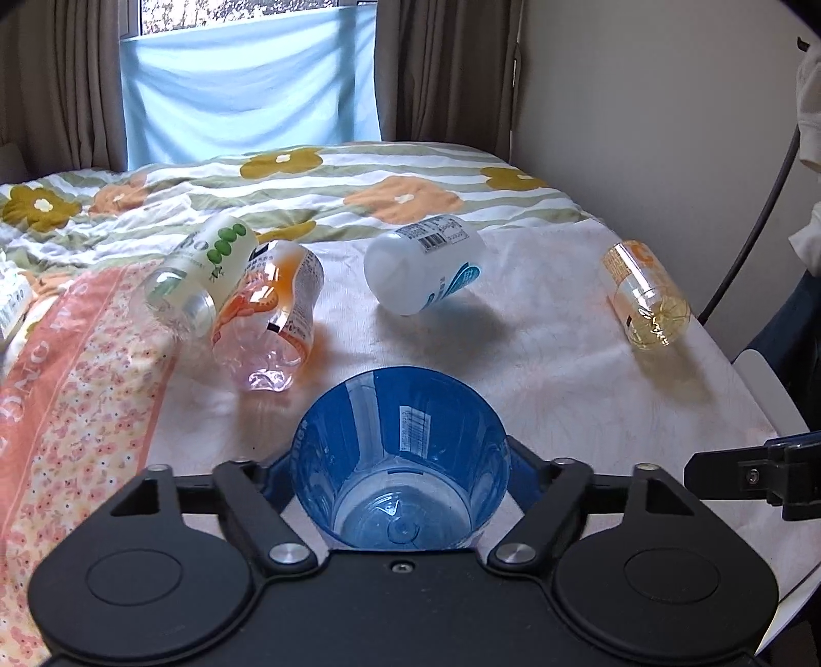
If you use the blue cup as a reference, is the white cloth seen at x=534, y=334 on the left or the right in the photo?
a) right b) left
a
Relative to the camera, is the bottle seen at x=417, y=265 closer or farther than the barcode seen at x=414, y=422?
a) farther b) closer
a
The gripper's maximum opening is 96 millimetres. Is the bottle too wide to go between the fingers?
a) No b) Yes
a
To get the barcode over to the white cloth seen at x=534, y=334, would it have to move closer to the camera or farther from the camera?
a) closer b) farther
b
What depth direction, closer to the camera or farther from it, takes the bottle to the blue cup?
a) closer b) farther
a
